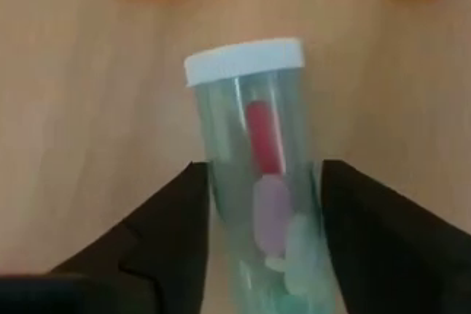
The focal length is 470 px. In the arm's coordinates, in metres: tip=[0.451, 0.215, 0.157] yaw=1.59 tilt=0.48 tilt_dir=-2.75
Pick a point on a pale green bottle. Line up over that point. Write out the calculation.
Pale green bottle: pixel (260, 184)
Spot straight below the gripper: (264, 183)
Offset right in the image ~ 0.000 m
Offset up in the image ~ 0.000 m
Image right, in the arm's axes = (cos(yaw), sin(yaw)) = (cos(1.59), sin(1.59)) = (-0.019, 1.000)
Image up, in the arm's axes = (-sin(yaw), cos(yaw)) = (-1.000, -0.019)
Move = offset right * image right + offset up * image up = 0.000 * (-0.019, 1.000) + 0.000 * (-1.000, -0.019) = (0.000, 0.000) m
Goal = tip + move = (0.451, 0.215) + (0.000, 0.000) = (0.451, 0.215) m
Distance to move = sqrt(0.000**2 + 0.000**2) = 0.000 m
Already lined up (within 0.02 m)? 0.000 < 0.02, so yes
